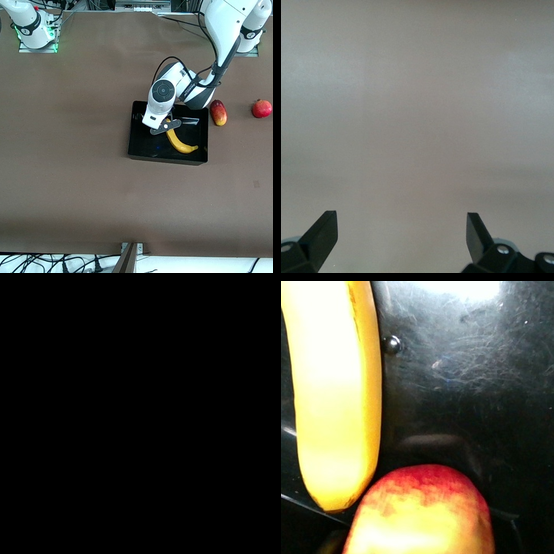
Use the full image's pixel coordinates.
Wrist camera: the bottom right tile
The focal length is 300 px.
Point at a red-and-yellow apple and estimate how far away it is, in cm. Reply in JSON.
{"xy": [416, 541], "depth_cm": 11.1}
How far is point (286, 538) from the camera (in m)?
0.159
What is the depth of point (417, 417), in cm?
16.0
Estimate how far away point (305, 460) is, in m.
0.137
